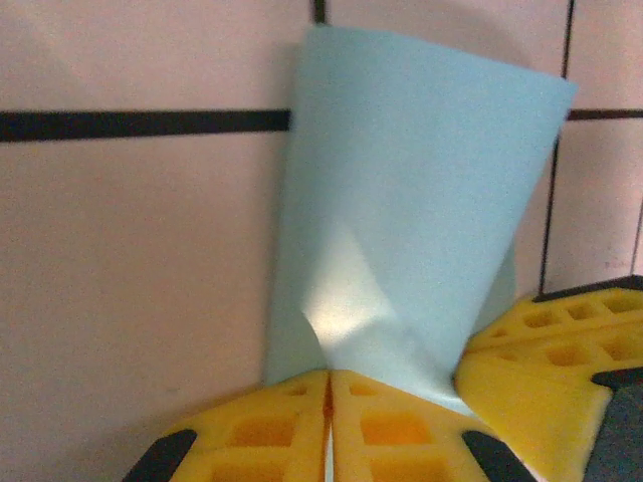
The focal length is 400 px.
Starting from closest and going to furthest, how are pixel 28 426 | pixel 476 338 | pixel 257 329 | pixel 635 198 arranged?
pixel 28 426, pixel 257 329, pixel 476 338, pixel 635 198

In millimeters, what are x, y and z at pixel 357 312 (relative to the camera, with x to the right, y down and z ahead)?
(9, 17, 98)

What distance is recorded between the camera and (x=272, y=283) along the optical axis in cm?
8.1

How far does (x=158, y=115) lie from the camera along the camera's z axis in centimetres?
6.2

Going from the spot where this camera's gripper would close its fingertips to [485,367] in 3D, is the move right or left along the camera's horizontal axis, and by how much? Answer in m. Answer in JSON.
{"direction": "right", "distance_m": 0.047}

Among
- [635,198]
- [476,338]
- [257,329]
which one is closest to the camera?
[257,329]

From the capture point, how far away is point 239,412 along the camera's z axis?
7.1 cm

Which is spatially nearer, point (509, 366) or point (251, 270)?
point (251, 270)

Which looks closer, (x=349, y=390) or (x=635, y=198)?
(x=349, y=390)

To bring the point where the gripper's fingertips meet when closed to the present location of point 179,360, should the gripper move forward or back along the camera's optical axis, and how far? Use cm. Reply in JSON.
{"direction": "back", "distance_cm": 2.1}

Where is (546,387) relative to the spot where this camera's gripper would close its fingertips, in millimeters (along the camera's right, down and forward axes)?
(57, 3, 7)

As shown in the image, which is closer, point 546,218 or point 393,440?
point 393,440

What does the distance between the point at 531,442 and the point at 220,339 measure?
8.9 cm

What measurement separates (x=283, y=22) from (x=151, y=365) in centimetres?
6.5

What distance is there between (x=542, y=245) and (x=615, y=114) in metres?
0.068

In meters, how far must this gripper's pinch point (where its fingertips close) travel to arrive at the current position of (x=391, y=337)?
0.025

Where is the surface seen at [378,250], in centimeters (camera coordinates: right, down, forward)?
(1.4, 0.2, 9.8)

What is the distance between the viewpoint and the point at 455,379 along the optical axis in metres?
0.124

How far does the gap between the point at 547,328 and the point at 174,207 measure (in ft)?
0.375

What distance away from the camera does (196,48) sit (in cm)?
6.4

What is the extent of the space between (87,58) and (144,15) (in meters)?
0.011

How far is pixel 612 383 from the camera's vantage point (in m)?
0.093

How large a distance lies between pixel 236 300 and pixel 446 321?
7.2 centimetres

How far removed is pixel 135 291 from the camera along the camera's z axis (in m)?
0.065

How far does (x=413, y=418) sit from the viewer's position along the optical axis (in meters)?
0.070

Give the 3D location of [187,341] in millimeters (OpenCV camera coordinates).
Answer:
(-24, 18, 72)

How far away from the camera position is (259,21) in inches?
2.71
